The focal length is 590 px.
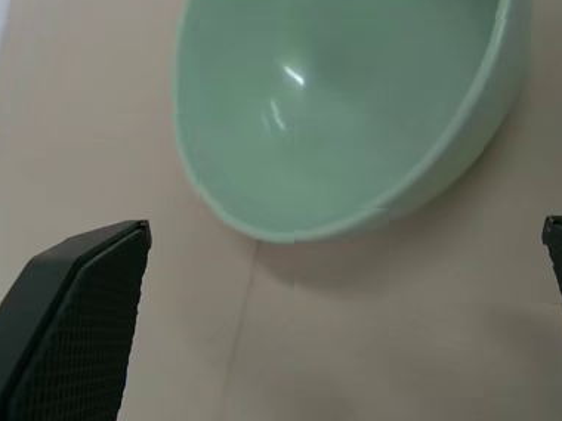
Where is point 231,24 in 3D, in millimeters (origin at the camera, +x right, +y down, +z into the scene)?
(-21, -79, 244)

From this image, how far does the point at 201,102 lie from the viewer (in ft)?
0.793

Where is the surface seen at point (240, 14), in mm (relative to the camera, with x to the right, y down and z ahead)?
(-17, -83, 243)

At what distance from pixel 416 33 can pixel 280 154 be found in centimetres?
7.1

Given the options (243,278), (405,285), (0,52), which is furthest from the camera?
(0,52)

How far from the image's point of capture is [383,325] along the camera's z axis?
0.210 meters

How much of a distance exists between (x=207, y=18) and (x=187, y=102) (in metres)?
0.037

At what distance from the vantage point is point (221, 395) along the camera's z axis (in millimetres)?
275

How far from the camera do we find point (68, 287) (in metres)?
0.072

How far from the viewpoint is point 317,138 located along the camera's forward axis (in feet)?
0.771

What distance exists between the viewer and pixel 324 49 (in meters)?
0.234

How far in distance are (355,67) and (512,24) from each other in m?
0.085

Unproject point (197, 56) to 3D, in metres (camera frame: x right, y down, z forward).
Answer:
(-0.035, -0.064, 0.243)

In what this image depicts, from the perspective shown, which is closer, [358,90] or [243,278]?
[358,90]

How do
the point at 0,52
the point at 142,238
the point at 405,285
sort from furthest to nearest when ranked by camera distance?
1. the point at 0,52
2. the point at 405,285
3. the point at 142,238

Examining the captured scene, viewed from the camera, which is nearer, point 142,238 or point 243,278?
point 142,238

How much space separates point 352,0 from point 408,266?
0.105 m

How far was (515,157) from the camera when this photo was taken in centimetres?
17.8

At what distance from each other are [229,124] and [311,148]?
0.036 meters

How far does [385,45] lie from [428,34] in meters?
0.018

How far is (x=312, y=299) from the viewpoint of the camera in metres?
0.238

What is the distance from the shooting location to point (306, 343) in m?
0.238

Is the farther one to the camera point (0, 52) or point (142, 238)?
point (0, 52)
